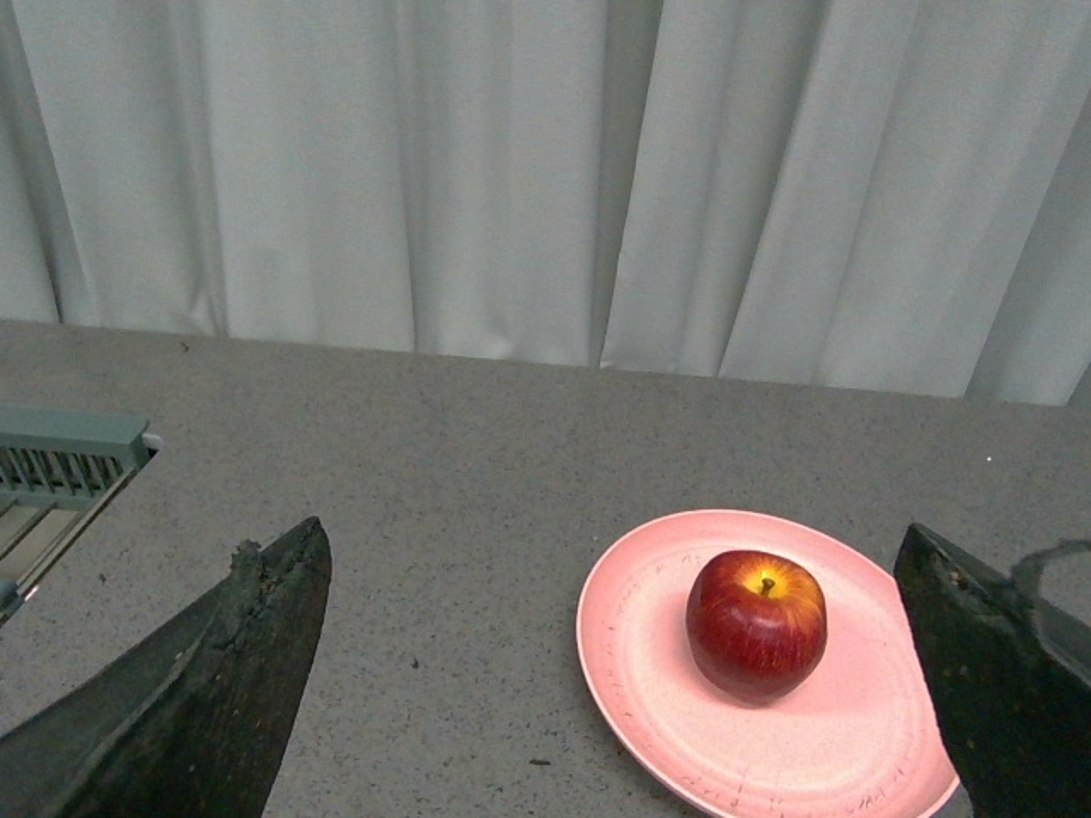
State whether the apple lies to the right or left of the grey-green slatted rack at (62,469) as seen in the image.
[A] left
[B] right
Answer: [B]
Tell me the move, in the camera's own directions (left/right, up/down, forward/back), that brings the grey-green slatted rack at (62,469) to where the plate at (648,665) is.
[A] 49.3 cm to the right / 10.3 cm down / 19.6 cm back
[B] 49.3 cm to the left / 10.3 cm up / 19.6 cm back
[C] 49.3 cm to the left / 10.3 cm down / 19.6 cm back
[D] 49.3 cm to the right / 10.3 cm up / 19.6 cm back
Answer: [A]
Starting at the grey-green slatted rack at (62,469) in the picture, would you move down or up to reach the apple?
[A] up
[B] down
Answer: [B]
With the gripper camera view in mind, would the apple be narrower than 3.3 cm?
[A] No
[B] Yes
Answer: [A]
